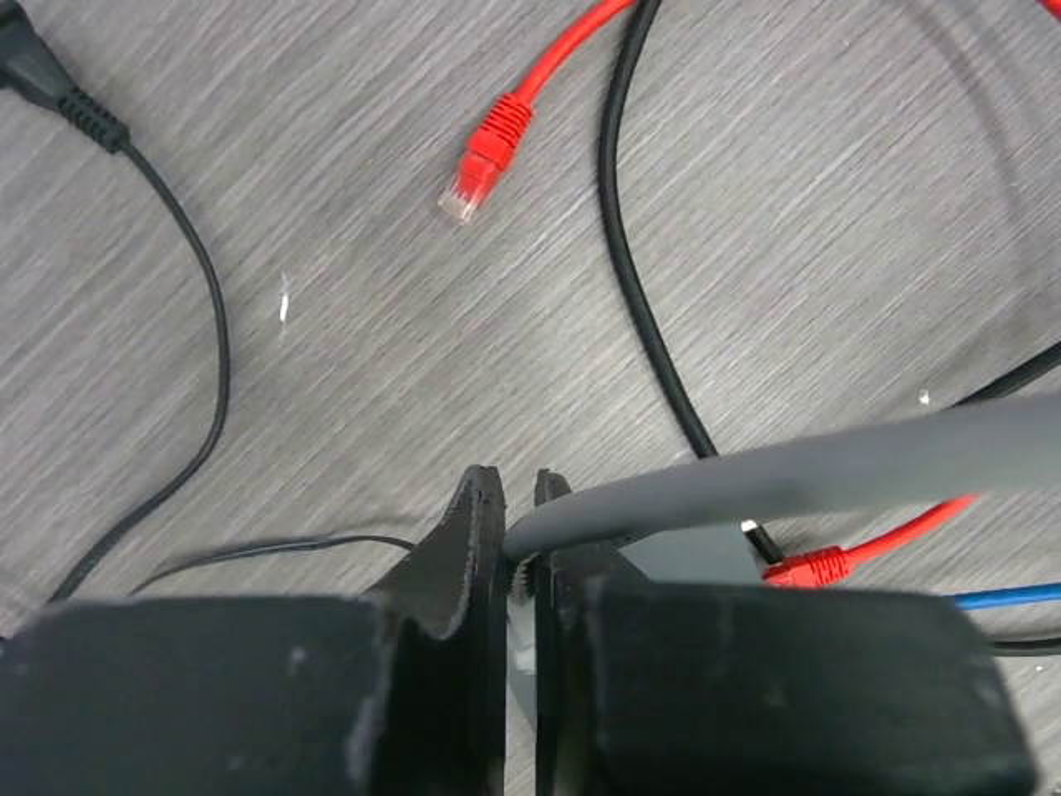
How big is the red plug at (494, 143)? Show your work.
Real size: about 4.3 cm
Opposite edges: (446, 212), (525, 102)
Size in the image = sqrt((525 - 446)^2 + (212 - 102)^2) = 135 px
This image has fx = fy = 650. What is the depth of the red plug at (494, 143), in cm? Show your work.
Depth = focal length * real size / size in the image = 650 * 4.3 / 135 = 20.7 cm
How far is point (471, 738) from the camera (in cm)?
6.4
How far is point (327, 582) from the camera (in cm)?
25.0
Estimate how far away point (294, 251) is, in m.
0.224
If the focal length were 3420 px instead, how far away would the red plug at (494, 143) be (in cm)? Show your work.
Depth = focal length * real size / size in the image = 3420 * 4.3 / 135 = 108.9 cm
